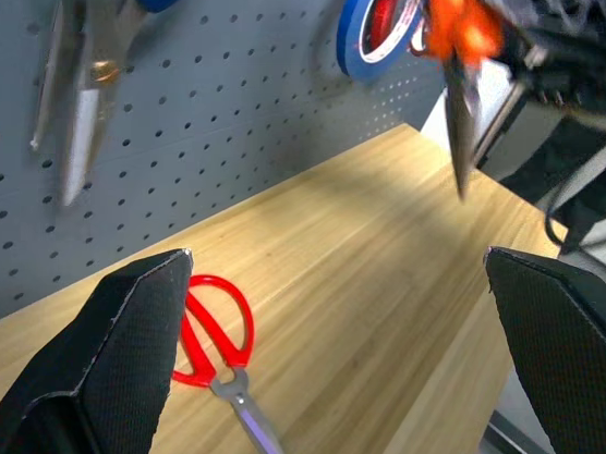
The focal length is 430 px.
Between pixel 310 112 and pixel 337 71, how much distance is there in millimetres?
49

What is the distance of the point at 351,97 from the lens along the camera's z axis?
495mm

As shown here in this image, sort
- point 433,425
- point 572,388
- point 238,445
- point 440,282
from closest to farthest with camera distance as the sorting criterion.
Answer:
point 572,388, point 238,445, point 433,425, point 440,282

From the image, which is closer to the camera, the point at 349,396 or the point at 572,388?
the point at 572,388

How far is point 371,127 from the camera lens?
58.6 cm

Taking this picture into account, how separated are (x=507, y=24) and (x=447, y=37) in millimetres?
25

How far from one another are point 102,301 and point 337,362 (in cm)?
27.3

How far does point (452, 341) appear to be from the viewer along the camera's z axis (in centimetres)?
37.1

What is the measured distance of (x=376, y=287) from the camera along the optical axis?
1.282ft

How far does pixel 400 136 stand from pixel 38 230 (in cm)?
49.9

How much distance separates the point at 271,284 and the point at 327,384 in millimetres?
94

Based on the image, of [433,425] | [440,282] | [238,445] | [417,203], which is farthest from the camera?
[417,203]

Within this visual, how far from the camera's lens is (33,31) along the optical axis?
0.189 m

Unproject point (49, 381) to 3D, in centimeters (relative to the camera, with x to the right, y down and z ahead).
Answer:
(-3.5, 2.2, 5.9)

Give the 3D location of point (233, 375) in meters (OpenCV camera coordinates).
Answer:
(-0.048, 0.102, 0.294)

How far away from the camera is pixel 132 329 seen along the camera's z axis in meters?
0.071

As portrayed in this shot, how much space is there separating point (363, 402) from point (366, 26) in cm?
29.4

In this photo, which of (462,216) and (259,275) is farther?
(462,216)

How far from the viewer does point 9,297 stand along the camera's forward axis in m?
0.276

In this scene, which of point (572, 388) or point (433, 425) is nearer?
point (572, 388)

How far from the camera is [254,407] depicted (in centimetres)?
27.5

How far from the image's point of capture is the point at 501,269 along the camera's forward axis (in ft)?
0.327

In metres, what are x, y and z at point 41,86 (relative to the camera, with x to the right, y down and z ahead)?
(-0.129, -0.069, 0.208)
